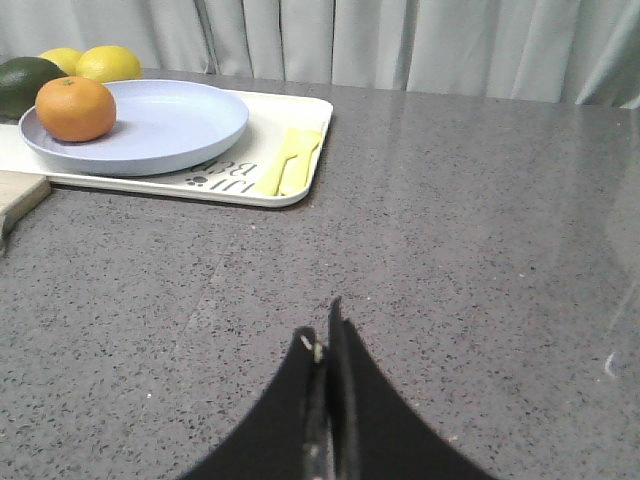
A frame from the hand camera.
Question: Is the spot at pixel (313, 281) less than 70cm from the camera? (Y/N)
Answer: Y

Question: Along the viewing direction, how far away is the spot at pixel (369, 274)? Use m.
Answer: 0.360m

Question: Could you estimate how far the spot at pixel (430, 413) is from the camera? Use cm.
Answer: 26.6cm

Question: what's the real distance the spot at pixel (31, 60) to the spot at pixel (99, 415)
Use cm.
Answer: 44.9cm

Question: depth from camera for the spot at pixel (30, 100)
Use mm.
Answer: 543mm

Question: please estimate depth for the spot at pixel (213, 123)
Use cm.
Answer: 58.5cm

